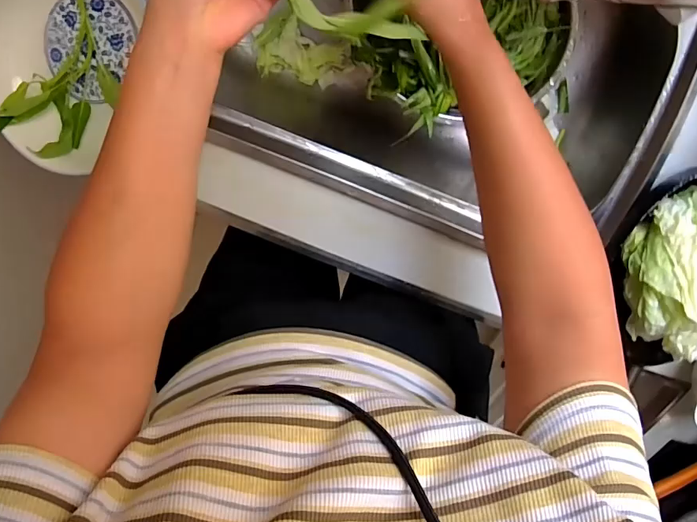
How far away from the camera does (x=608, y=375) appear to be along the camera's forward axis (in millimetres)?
281

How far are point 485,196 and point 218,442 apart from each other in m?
0.243

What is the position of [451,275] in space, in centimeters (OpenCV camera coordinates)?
(11.9, 1.9, 55.0)

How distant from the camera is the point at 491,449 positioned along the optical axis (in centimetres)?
23.4

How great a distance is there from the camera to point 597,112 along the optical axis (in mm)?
547

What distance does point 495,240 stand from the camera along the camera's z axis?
340 millimetres

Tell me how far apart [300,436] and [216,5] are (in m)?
0.272

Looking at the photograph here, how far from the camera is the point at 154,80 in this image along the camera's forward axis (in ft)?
0.879

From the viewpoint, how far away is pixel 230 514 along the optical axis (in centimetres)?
20.6

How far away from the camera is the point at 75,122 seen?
0.416 meters

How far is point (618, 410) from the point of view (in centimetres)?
23.9

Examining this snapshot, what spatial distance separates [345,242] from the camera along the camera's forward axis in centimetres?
52.5

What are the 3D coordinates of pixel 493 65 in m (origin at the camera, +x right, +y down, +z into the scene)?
(0.103, -0.127, 0.300)

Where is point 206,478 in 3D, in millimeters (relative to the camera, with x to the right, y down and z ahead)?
(-65, 110, 215)
